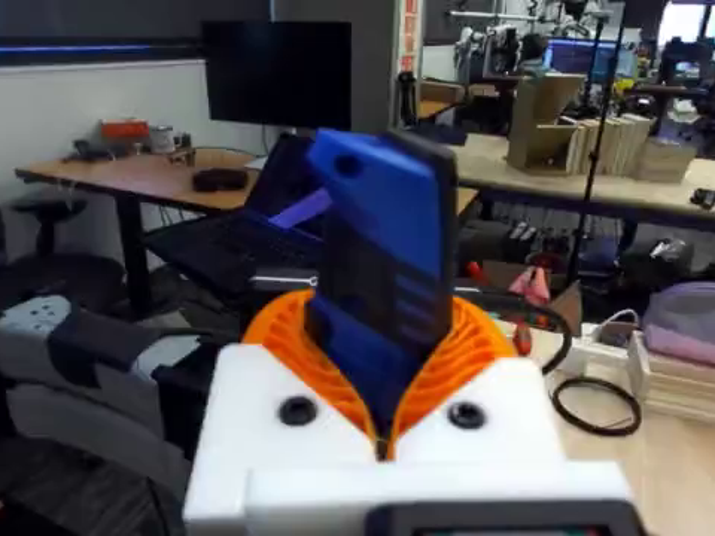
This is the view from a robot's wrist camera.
estimated depth of pixel <358, 64>: 2.7 m
pixel <48, 353> distance to camera: 0.4 m
pixel <224, 255> z distance from camera: 1.0 m
pixel <536, 107> depth (from camera): 2.0 m
pixel <20, 474> depth (from camera): 1.5 m
3D distance between pixel <48, 353> and pixel <650, 259>: 2.2 m
range to pixel <650, 259>: 2.1 m
pixel <200, 100> distance from viewpoint: 2.3 m
